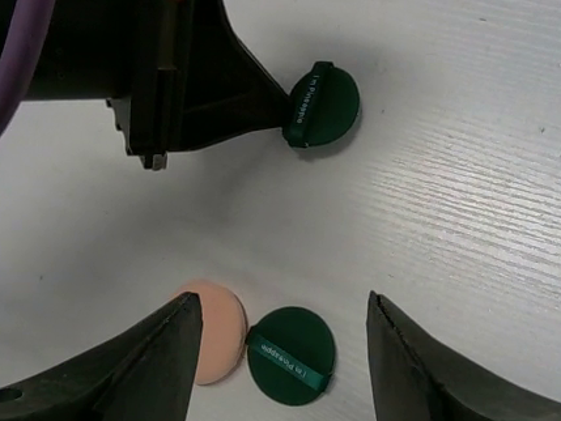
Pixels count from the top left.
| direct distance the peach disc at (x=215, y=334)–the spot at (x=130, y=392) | 8.1 inches |
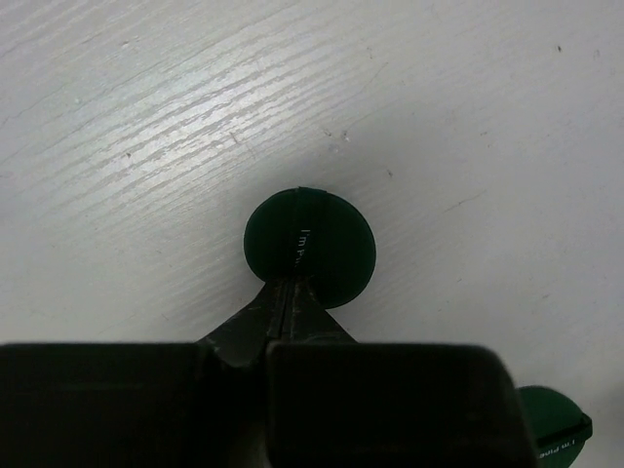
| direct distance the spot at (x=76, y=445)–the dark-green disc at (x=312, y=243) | 4.3 inches |
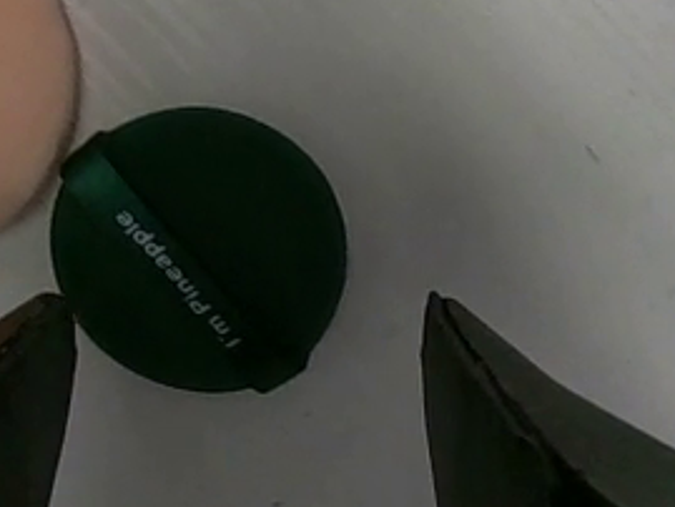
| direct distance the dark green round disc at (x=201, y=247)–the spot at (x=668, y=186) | 3.1 inches |
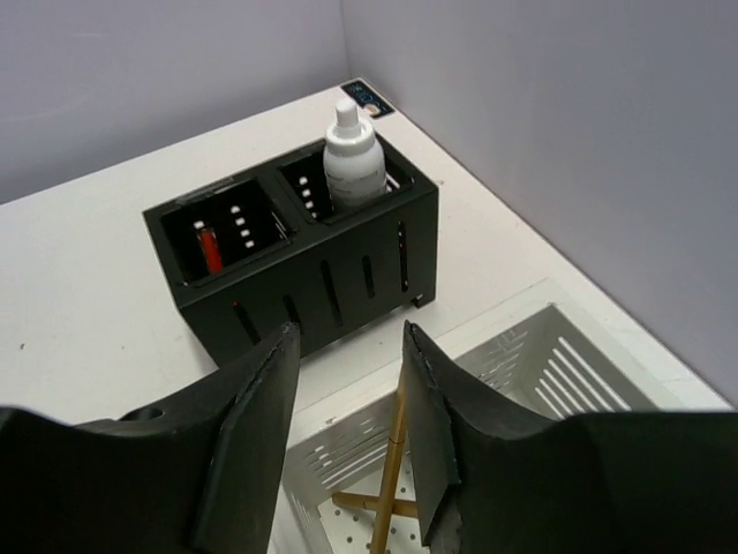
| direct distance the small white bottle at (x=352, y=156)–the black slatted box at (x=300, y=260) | 3.2 inches |
